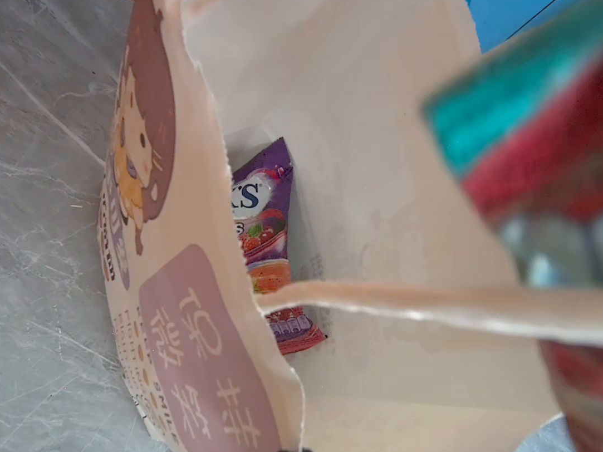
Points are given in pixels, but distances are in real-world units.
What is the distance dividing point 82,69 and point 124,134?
279mm

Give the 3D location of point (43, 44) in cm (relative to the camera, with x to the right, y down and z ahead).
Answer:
(-23.5, -15.3, 35.2)

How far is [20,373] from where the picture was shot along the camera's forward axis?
0.881 feet

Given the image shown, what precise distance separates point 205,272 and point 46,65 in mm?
345

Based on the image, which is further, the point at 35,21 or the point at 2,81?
the point at 35,21

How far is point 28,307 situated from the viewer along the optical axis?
0.283 metres

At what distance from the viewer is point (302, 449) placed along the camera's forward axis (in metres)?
0.088

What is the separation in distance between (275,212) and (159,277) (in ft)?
0.566

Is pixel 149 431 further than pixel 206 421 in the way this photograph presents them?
Yes

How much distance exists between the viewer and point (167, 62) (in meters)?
0.107

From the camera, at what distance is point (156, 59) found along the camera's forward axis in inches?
4.38

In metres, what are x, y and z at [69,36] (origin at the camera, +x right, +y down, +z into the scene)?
(-0.218, -0.165, 0.365)

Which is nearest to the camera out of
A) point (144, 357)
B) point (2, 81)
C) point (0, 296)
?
point (144, 357)

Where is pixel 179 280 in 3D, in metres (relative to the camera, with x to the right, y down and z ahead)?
(-0.041, 0.017, 0.123)

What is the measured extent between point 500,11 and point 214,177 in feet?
1.930

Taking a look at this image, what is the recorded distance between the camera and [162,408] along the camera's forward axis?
0.574 ft

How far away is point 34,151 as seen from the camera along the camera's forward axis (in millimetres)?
320

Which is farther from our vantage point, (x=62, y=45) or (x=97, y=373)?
(x=62, y=45)

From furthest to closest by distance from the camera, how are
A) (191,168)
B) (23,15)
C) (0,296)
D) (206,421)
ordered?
(23,15) → (0,296) → (206,421) → (191,168)

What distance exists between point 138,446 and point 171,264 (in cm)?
24.1

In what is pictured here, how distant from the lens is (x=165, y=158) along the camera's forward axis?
4.54 inches

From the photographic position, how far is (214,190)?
99 millimetres

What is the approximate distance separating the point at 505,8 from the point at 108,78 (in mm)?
509
